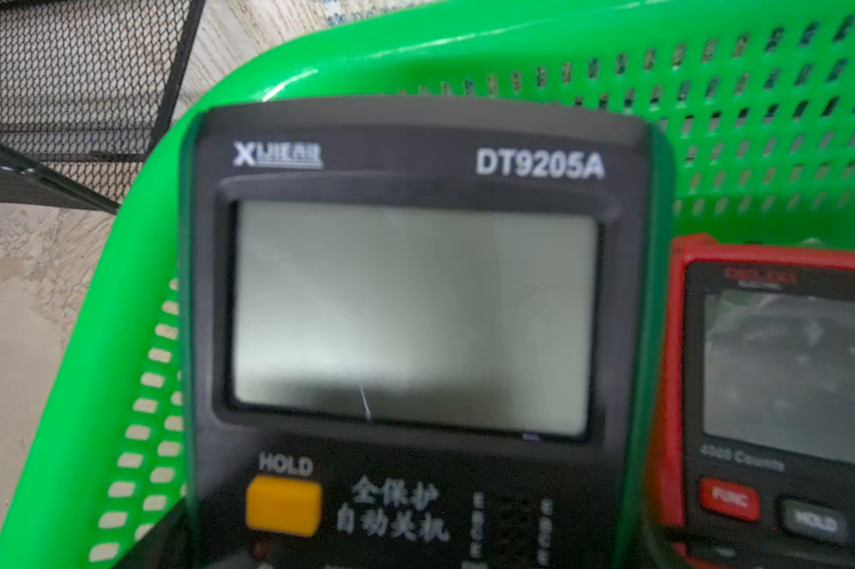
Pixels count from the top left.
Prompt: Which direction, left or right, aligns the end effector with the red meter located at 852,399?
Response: right

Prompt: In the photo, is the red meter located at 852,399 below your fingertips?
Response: no

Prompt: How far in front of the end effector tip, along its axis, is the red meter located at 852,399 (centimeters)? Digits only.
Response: 2.2

